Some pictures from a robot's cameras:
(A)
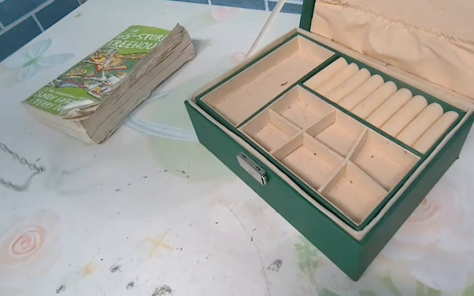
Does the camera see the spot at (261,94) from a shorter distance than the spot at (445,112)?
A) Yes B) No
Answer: B
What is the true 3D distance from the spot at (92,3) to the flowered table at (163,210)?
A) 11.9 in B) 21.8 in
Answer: B
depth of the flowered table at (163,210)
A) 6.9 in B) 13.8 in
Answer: B
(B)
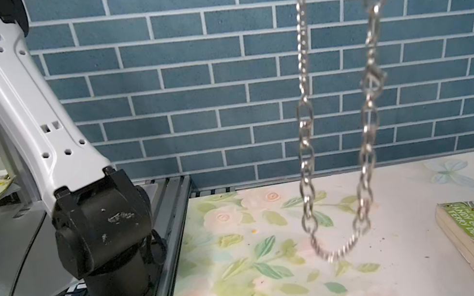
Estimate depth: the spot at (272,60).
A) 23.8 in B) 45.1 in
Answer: A
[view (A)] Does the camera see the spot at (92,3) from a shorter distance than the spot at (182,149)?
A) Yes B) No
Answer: B
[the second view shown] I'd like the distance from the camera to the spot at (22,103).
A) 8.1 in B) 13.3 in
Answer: B
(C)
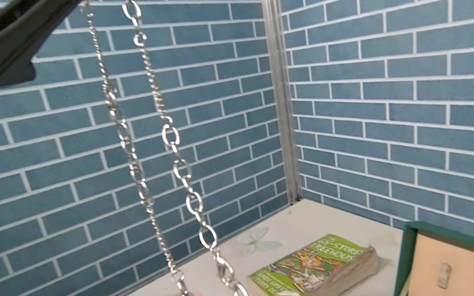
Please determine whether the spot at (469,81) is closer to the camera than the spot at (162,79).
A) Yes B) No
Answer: A
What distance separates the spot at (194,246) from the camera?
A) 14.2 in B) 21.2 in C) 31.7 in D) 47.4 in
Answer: C
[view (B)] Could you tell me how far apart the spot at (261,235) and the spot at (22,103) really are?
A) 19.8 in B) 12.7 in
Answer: B
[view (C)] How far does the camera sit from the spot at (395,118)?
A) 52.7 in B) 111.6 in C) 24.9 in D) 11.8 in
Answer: C
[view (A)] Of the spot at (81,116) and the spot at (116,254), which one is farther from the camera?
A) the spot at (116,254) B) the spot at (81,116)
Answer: B
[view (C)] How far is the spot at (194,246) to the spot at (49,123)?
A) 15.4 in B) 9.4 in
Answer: A
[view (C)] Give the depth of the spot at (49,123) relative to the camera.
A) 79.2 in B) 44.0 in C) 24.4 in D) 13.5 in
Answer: C
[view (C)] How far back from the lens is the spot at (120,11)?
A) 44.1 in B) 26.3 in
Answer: B
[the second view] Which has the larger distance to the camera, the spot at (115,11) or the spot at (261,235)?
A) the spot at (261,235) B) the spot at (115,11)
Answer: B
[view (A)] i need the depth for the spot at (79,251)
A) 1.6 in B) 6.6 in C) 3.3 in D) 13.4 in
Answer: D
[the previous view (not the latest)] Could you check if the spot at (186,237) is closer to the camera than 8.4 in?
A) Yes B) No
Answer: B
